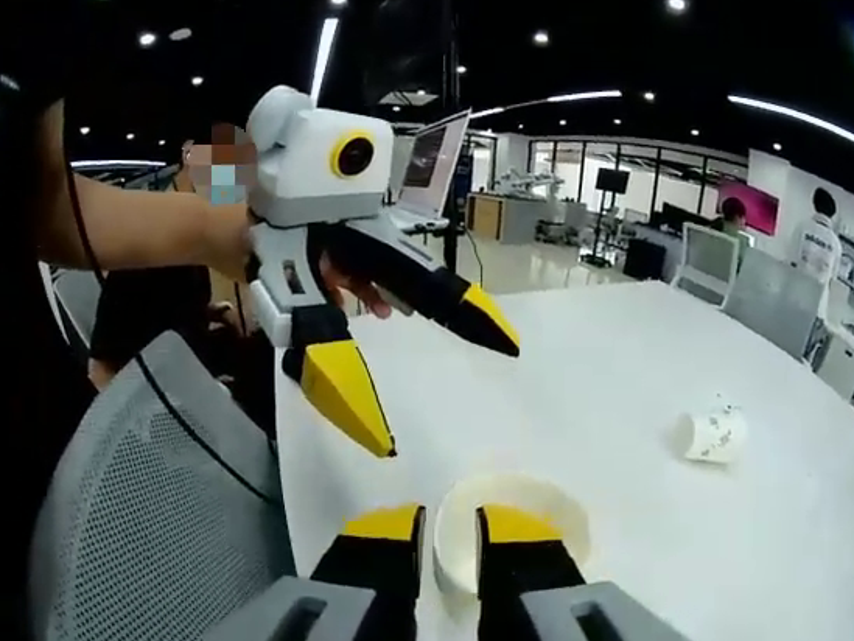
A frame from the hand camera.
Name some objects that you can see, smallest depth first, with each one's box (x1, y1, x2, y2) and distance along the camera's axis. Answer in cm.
- white bowl: [432, 473, 590, 596]; 13.7 cm
- white paper cup: [680, 408, 747, 464]; 26.3 cm
- laptop: [389, 110, 471, 233]; 64.8 cm
- gray mesh chair: [672, 222, 739, 306]; 156.8 cm
- black monitor: [655, 202, 709, 233]; 346.8 cm
- black monitor: [596, 168, 630, 194]; 353.7 cm
- wooden cabinet: [467, 194, 502, 240]; 490.0 cm

